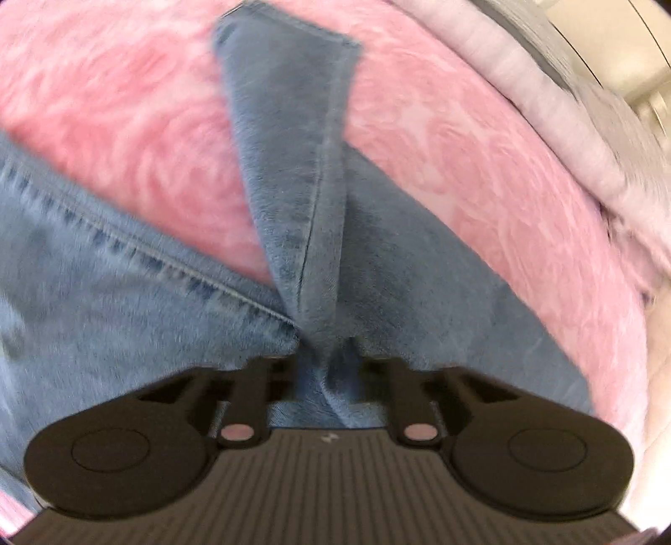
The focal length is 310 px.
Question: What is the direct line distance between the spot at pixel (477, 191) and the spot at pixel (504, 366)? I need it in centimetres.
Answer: I get 20.0 centimetres.

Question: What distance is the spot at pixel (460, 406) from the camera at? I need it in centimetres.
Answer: Roughly 7.3 centimetres.

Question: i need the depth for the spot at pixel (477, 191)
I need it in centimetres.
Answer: It's about 32.8 centimetres away.

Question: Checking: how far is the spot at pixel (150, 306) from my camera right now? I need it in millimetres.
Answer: It's 138 millimetres away.

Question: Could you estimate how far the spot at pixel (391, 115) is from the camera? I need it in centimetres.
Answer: It's about 30.2 centimetres away.

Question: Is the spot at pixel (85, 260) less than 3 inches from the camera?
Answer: no

